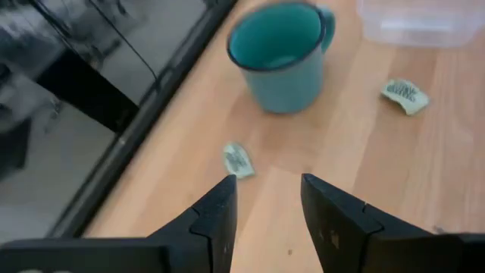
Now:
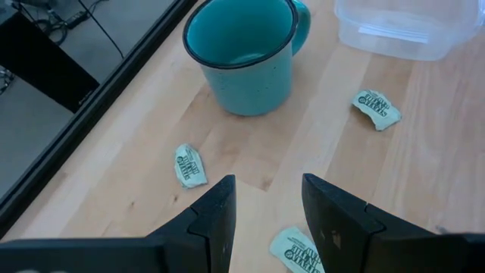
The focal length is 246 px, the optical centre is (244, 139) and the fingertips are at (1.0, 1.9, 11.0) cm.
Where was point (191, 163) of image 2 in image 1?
[239, 158]
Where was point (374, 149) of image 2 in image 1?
[406, 133]
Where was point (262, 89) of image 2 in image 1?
[297, 87]
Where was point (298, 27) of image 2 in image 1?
[326, 30]
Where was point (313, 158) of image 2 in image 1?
[348, 146]
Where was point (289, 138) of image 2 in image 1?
[324, 130]
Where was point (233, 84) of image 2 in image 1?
[271, 86]
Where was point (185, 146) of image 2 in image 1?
[232, 144]
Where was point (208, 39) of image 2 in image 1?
[247, 47]
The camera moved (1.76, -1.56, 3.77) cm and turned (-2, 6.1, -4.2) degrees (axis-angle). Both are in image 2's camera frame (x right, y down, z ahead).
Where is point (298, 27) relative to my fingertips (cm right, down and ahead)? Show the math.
Match in image 1: (326, 30)
Lens distortion: small
Corrected for the turn = (326, 30) rotated by (2, -6.1, 4.2) degrees = (307, 28)
Disparity in x = 307 − 298 = 9 px, too small to triangulate
Estimated depth ≈ 27.8 cm
Right of the camera = (x − centre x) × depth / focal length = (298 − 244) × 27.8 / 246 = 6.1 cm
Down from the camera = (y − centre y) × depth / focal length = (27 − 139) × 27.8 / 246 = -12.7 cm
From the fingertips = (right, down, depth) − fingertips = (6.1, -12.7, 27.8) − (1.0, 1.9, 11.0) = (5.1, -14.6, 16.8) cm
Between the fingers? no
